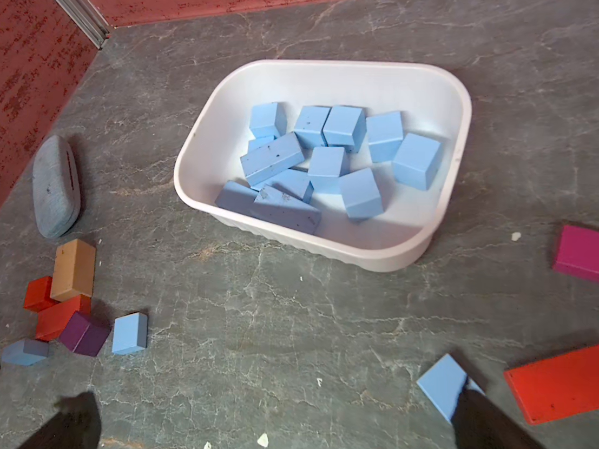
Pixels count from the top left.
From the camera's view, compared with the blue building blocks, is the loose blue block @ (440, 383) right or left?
right
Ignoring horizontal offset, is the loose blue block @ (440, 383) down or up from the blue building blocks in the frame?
down
